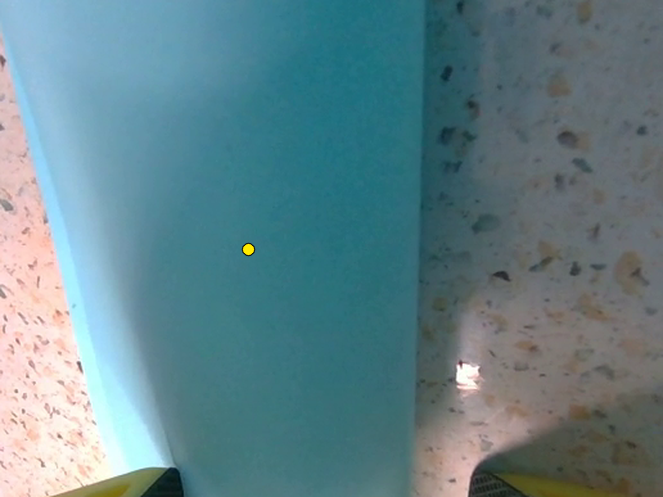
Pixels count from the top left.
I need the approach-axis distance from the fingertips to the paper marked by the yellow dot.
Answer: 0.011 meters
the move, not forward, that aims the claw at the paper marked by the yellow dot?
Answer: 0.014 meters left and 0.043 meters up
